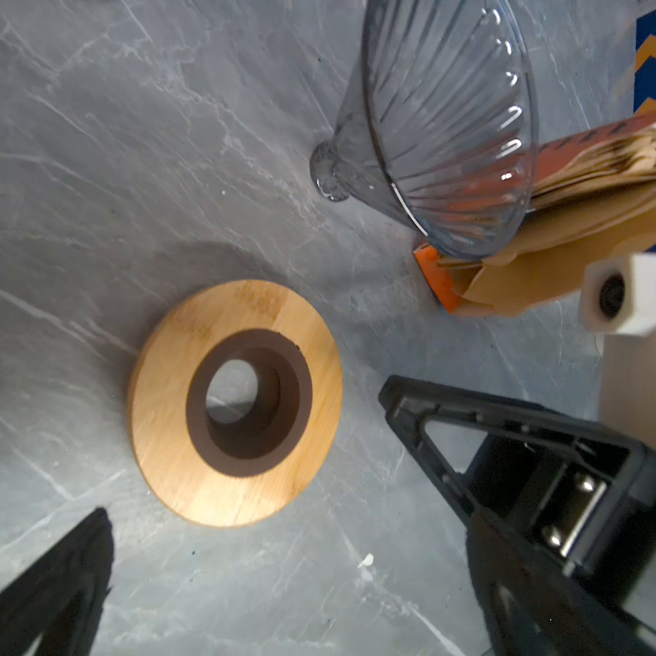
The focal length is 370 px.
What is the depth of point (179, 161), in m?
0.17
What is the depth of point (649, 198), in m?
0.21
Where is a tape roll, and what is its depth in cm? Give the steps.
Position in the image: (223, 472)
Endpoints: (228, 283), (242, 524)
Apparent size = √((242 - 228)² + (524 - 283)²) = 241 px
Physical size ≈ 9.8 cm
Depth = focal length · physical size / apparent size = 370 · 9.8 / 241 = 15.0 cm
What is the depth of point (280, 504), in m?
0.17
